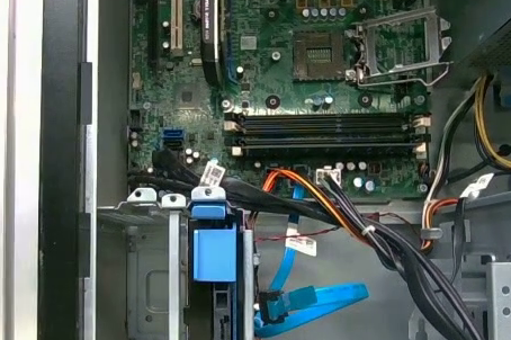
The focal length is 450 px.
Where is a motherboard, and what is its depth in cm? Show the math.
Pixel: (270, 57)
Edge pixels: (130, 73), (428, 78)
Size in the image = sqrt((428 - 130)^2 + (78 - 73)^2) = 298 px
Actual size: about 23.8 cm
Depth = focal length * actual size / size in the image = 450 * 23.8 / 298 = 35.9 cm
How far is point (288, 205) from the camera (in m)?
0.30
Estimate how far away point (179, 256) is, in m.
0.23
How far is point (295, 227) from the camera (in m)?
0.32
